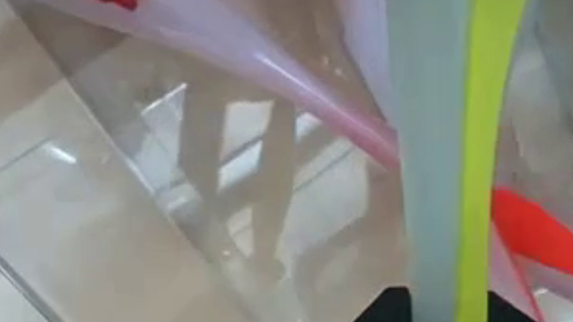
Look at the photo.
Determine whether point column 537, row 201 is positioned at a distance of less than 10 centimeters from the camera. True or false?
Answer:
False
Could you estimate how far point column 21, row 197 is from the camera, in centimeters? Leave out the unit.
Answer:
21.8
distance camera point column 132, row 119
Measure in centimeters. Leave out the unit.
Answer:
21.3
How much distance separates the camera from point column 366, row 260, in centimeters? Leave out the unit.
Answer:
23.6
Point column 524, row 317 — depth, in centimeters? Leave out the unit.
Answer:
8.6
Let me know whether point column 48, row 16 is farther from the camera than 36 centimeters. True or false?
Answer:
False
